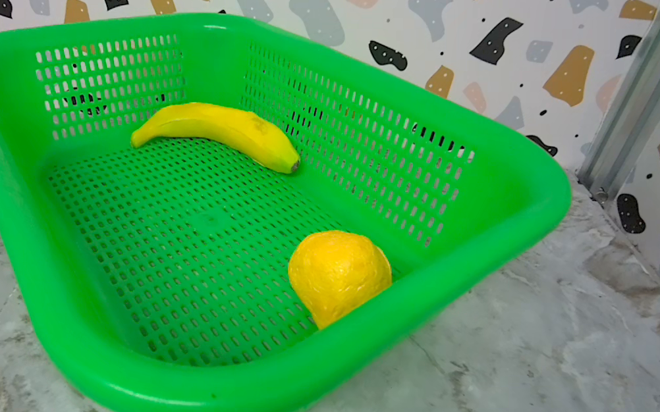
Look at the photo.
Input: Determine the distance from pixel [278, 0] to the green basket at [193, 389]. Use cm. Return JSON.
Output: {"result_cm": 39.7}
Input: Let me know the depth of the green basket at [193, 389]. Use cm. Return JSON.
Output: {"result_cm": 11.3}
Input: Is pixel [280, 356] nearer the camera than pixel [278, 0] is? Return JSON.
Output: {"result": true}
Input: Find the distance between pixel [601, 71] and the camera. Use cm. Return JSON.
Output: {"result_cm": 47.5}
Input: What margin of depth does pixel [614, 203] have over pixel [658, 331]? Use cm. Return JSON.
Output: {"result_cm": 20.3}
